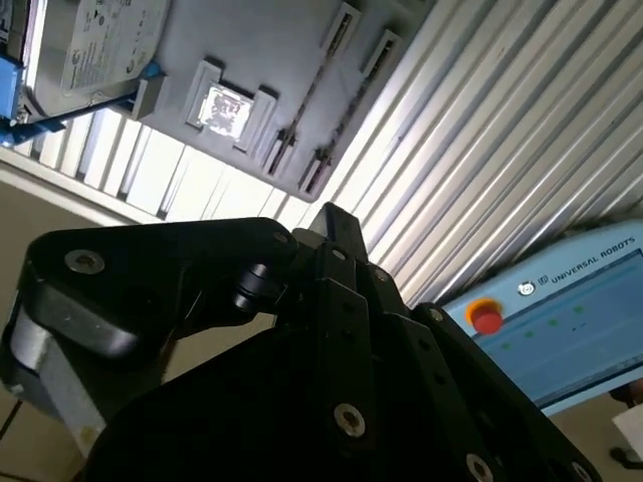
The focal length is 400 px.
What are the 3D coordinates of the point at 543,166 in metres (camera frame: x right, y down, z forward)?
(0.206, -0.069, 0.366)

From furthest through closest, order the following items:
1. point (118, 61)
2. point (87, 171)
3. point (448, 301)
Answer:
point (448, 301), point (87, 171), point (118, 61)

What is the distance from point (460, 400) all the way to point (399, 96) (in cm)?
30.2

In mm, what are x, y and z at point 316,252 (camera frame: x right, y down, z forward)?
(-1, 4, 118)

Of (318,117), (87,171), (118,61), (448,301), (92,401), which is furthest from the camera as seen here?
(448,301)

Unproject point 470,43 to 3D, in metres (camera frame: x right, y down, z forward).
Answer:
(0.120, -0.158, 0.315)

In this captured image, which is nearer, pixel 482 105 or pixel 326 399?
pixel 326 399

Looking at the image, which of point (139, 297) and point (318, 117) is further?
point (318, 117)

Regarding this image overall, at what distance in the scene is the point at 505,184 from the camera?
374 millimetres

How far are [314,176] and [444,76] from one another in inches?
5.33

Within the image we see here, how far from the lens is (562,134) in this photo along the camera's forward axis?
351mm

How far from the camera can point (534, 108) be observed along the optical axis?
34.0 centimetres

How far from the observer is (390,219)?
15.44 inches

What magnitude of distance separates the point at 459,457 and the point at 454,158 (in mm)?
334

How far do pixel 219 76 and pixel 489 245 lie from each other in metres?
0.303

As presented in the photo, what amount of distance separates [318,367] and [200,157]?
0.324m

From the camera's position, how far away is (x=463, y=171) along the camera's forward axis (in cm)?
36.8

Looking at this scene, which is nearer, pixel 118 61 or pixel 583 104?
pixel 118 61

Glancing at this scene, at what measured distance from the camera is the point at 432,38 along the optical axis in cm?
31.3

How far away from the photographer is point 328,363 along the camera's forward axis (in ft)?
0.233

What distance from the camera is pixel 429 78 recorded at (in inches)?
12.93

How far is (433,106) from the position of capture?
0.340 metres
